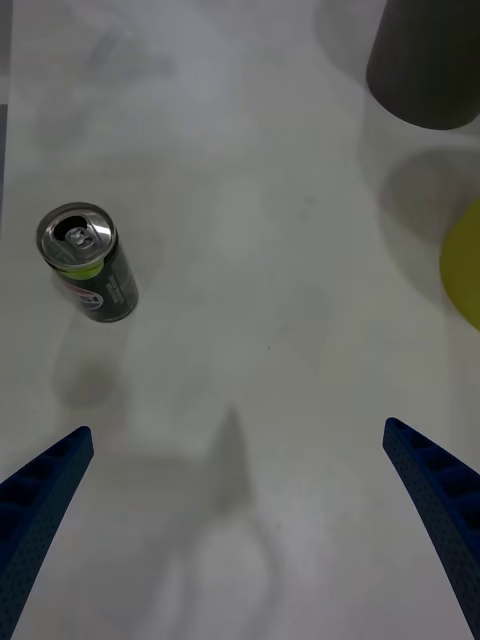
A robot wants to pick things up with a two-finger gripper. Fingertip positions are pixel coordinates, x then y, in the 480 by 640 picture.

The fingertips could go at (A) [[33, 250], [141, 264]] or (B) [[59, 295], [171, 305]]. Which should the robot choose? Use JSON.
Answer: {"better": "A", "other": "finger_hits_object"}

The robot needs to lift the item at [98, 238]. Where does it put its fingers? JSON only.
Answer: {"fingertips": [[37, 277], [133, 239]]}

